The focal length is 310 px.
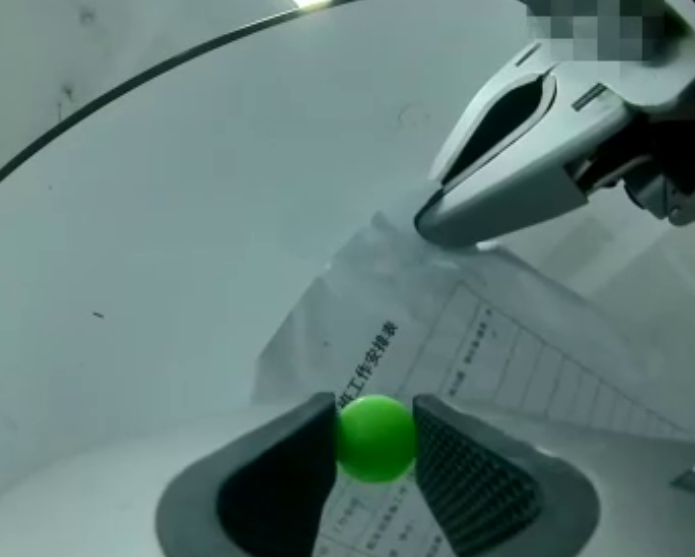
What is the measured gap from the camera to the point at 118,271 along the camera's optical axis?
21.5 centimetres

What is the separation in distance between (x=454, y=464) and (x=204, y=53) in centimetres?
45.2

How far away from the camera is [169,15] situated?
4.870 feet

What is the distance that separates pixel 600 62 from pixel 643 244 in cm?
24.9

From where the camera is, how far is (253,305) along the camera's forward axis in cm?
20.7

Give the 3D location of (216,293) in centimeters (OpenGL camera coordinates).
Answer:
(-9.2, -1.2, -21.0)

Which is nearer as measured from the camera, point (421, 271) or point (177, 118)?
point (421, 271)

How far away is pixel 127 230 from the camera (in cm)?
22.7

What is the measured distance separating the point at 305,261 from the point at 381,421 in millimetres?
135

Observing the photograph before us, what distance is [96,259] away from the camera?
0.218 meters

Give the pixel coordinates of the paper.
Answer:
(527, 366)

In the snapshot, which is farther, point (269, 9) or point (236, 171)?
point (269, 9)

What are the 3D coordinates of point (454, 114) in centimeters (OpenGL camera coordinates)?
(10.6, 16.3, -26.8)

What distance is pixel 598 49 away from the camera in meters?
0.070

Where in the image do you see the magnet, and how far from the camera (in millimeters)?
(374,440), 104 millimeters

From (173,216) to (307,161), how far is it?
0.394ft

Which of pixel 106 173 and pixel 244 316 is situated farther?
pixel 106 173

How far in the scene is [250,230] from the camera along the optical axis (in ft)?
0.741

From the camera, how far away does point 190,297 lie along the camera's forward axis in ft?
0.686
